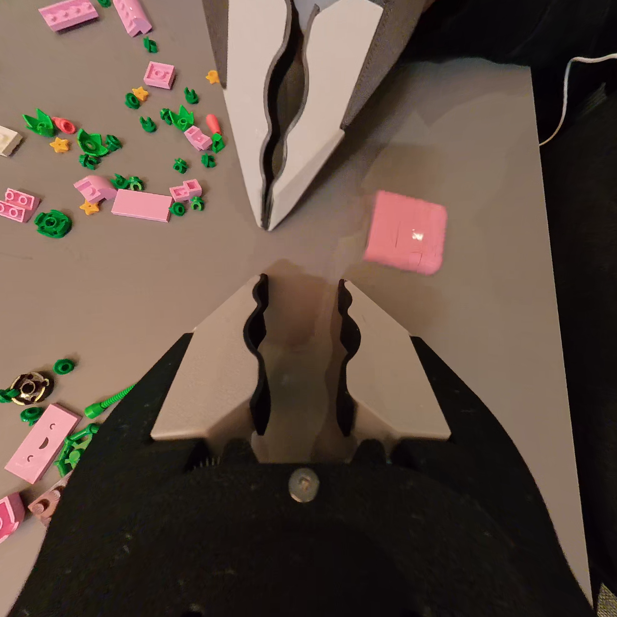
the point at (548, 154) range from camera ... 7.5 inches
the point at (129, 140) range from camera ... 6.5 inches
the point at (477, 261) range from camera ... 6.5 inches
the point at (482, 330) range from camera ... 6.1 inches
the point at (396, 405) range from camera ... 2.8 inches
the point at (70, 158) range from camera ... 6.3 inches
